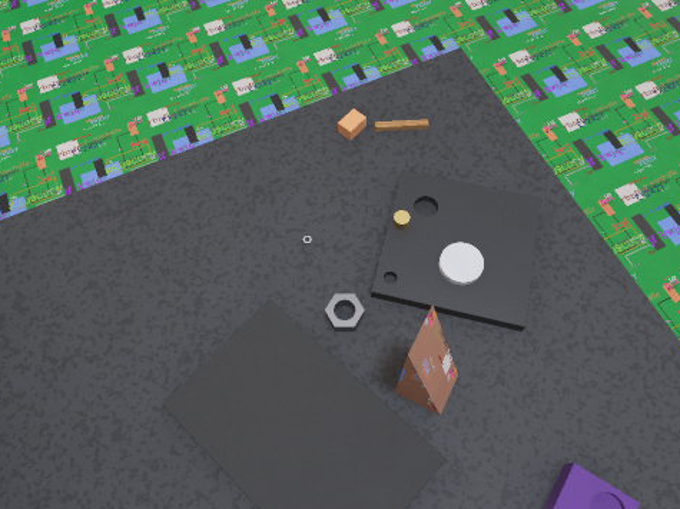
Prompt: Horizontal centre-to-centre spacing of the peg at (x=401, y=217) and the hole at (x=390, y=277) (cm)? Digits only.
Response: 7.3

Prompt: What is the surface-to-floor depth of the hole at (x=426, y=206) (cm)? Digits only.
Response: 1.1

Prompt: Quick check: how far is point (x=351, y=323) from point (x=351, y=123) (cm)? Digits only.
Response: 27.5

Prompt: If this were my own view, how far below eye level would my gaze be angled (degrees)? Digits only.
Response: 65

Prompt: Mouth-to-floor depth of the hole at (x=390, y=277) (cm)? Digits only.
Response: 1.0

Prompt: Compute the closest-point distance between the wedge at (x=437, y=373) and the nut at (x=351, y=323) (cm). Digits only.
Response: 6.9

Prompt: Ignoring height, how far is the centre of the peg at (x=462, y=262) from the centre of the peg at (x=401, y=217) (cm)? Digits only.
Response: 8.7

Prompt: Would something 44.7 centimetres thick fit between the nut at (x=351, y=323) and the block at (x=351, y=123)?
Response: No.

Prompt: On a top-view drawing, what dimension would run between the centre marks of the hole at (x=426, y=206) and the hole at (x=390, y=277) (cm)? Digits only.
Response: 10.5

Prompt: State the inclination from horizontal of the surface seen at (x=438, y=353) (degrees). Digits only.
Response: 71

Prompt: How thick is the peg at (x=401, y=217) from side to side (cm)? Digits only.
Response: 1.9

